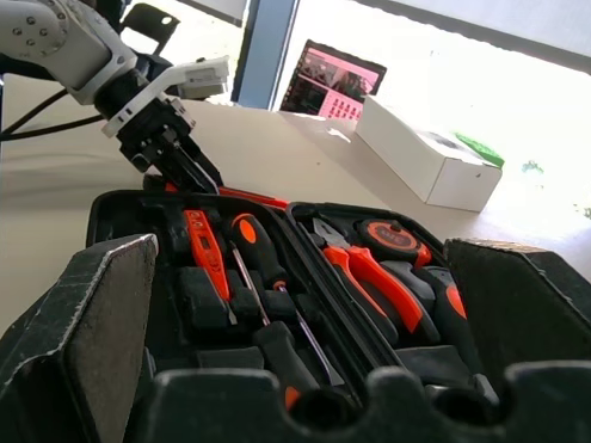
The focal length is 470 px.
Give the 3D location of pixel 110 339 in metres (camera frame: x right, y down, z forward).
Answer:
(-0.028, 0.018, 0.069)

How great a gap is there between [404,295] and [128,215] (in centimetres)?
19.9

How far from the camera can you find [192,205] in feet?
1.168

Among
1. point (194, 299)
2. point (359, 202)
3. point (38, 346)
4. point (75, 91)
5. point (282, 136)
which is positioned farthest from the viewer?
point (282, 136)

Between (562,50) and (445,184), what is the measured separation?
1.310 ft

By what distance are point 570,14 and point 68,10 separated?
0.761 metres

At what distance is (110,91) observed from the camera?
13.83 inches

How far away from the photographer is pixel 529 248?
80 millimetres

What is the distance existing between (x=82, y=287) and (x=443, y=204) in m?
0.562

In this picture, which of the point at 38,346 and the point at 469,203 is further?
the point at 469,203

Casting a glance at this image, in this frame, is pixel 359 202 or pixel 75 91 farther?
pixel 359 202

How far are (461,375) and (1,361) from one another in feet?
0.867

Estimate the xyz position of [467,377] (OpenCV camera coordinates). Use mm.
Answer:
(99, 91, 273)

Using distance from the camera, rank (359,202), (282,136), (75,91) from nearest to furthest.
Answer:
1. (75,91)
2. (359,202)
3. (282,136)

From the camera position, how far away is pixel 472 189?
58.5cm

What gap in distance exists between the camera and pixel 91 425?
61mm

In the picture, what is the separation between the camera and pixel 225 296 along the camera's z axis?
0.915ft

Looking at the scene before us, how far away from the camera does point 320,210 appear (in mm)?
405

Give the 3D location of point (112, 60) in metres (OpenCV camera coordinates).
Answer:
(-0.136, -0.120, 0.345)

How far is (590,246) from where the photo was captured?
2.041 ft

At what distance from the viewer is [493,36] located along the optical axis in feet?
2.862

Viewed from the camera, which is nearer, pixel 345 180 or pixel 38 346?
pixel 38 346

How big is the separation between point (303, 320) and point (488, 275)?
0.666 feet
